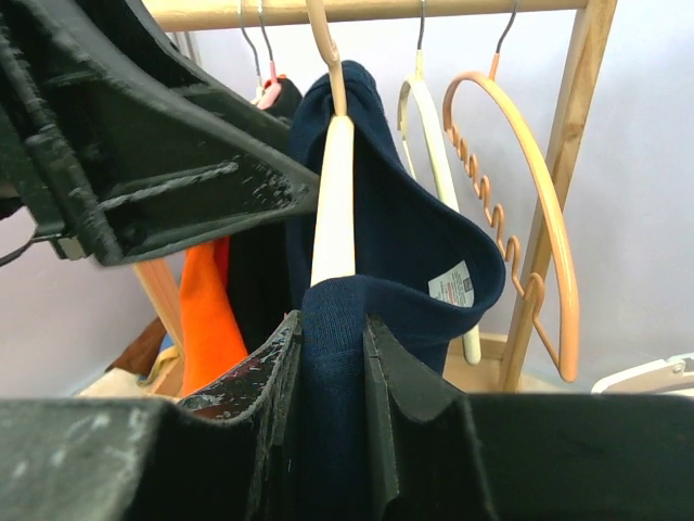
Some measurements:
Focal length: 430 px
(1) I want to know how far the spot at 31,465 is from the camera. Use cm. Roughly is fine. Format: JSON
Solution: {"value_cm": 3}
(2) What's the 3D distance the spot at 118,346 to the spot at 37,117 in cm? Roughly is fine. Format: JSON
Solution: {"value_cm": 85}
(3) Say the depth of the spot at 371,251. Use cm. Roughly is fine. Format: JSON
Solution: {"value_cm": 22}
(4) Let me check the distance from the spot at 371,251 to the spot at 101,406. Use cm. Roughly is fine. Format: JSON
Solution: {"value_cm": 18}
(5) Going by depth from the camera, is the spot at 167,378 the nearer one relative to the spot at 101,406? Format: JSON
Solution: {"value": false}
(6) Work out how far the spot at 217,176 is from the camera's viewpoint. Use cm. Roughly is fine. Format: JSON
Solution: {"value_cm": 16}
